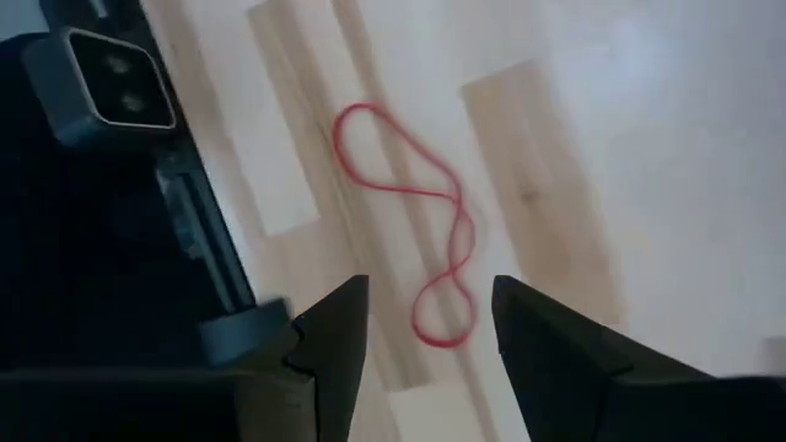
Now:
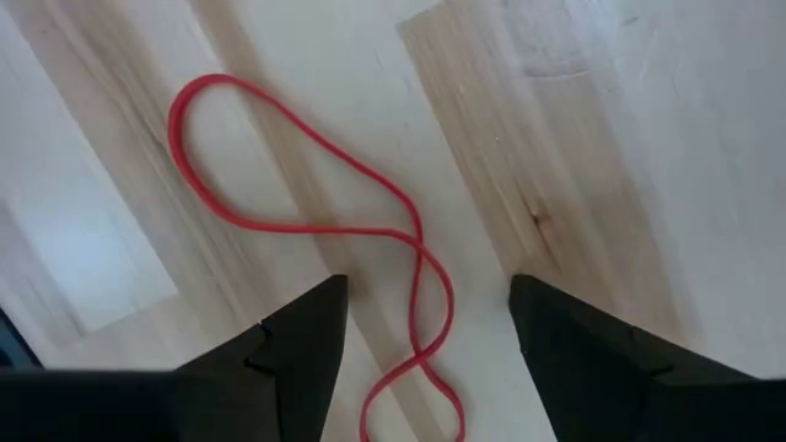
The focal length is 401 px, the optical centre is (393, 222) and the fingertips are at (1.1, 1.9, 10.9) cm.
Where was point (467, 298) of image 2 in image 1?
[483, 239]
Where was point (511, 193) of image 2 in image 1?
[512, 181]
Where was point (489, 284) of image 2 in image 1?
[498, 231]
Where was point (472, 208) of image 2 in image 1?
[490, 187]
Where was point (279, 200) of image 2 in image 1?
[385, 173]
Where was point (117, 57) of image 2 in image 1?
[313, 90]
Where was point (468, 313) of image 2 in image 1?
[482, 248]
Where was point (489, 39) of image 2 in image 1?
[508, 99]
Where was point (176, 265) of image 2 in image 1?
[321, 204]
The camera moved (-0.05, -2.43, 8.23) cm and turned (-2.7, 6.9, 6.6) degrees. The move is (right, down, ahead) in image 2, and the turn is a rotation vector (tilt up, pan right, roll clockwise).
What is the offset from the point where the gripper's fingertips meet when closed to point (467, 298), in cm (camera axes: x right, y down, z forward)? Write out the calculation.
Same point in image 1: (483, 239)
Lens distortion: small
With the camera's turn undone = (483, 239) rotated by (2.7, -6.9, -6.6) degrees = (434, 212)
Shift in y = 212 - 298 = -86 px
Pixels from centre = 212 - 222 = -10 px
Depth = (focal length * move down - pixels from centre * move ahead) / shift = (401 * (-2.43) - (-10) * 8.23) / (-86) = (-974.43 - (-82.3)) / (-86) = -892.13 / (-86) = 10.4 cm
Right of the camera = (x - centre x) * depth / focal length = (467 - 393) * 10.4 / 401 = 1.9 cm
Down from the camera = (y - centre y) * depth / focal length = (298 - 222) * 10.4 / 401 = 2.0 cm
From the fingertips = (right, down, depth) - fingertips = (1.9, 2.0, 10.4) - (1.1, 1.9, 10.9) = (0.8, 0.1, -0.5) cm
If I closed now, would that point be between the fingertips? yes
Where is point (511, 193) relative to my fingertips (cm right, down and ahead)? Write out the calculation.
Same point in image 1: (512, 181)
Lens distortion: small
With the camera's turn undone = (512, 181) rotated by (2.7, -6.9, -6.6) degrees = (455, 153)
Shift in x = 455 - 511 = -56 px
Pixels from centre = 455 - 393 = 62 px
Depth = (focal length * move right - pixels from centre * move ahead) / shift = (401 * (-0.05) - 62 * 8.23) / (-56) = (-20.05 - 510.26) / (-56) = -530.31 / (-56) = 9.5 cm
Right of the camera = (x - centre x) * depth / focal length = (511 - 393) * 9.5 / 401 = 2.8 cm
Down from the camera = (y - centre y) * depth / focal length = (193 - 222) * 9.5 / 401 = -0.7 cm
From the fingertips = (right, down, depth) - fingertips = (2.8, -0.7, 9.5) - (1.1, 1.9, 10.9) = (1.7, -2.6, -1.4) cm
If I closed now, would that point be between the fingertips? no
